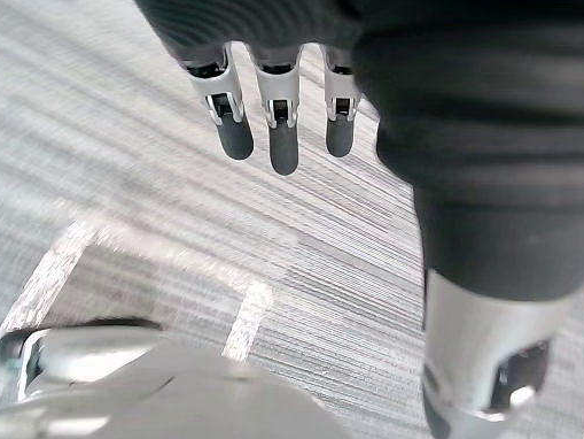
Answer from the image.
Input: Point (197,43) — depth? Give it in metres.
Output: It's roughly 0.089 m from the lens.
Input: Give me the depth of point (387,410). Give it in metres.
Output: Close to 0.637 m.
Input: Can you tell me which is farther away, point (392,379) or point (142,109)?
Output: Point (392,379), by depth.
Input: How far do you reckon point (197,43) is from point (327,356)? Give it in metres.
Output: I get 0.599 m.
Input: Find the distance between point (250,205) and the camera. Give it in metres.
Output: Maybe 0.593 m.
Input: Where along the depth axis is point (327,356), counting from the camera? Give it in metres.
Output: Its depth is about 0.610 m.
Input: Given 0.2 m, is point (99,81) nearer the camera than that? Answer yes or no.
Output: no
